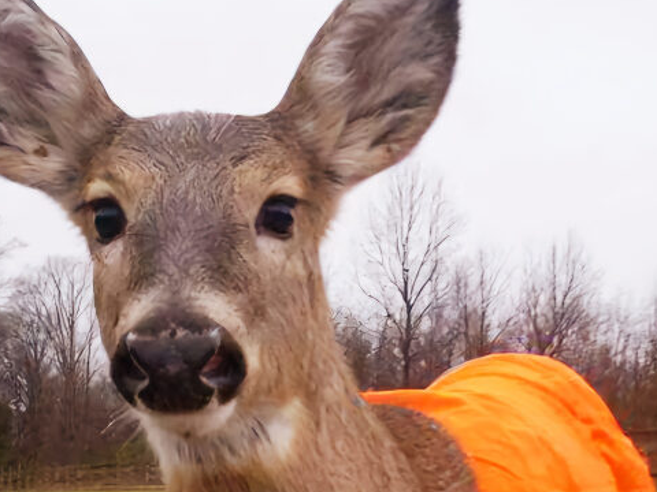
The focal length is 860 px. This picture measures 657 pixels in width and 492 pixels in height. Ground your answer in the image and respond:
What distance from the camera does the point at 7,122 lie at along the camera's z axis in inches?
161

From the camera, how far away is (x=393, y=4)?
3791 mm

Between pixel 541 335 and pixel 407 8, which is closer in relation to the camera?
pixel 407 8

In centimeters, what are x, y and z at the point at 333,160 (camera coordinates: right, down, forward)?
(2, -39, 387)

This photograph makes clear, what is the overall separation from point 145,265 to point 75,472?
144ft

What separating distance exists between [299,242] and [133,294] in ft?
2.63

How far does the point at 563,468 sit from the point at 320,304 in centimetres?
184

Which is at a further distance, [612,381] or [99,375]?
[612,381]

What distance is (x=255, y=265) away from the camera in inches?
125

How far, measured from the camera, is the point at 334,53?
387 cm

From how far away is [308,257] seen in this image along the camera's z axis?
3513 mm

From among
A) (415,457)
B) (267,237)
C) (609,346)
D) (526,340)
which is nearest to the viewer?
(267,237)

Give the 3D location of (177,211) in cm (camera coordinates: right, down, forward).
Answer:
(-56, -13, 313)

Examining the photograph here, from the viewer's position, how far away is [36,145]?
4051mm

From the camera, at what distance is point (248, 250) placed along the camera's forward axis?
3.17 meters

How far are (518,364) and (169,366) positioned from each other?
3.94m

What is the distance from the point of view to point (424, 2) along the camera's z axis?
379 centimetres

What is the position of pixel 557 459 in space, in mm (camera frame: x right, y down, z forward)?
(1208, 1129, 4556)

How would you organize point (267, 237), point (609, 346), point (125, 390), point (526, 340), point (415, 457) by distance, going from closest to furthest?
point (125, 390), point (267, 237), point (415, 457), point (526, 340), point (609, 346)

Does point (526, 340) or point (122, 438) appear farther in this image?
point (526, 340)

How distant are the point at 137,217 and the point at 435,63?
160cm

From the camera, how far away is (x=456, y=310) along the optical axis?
29.3 metres

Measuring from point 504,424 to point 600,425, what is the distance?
43.2 inches
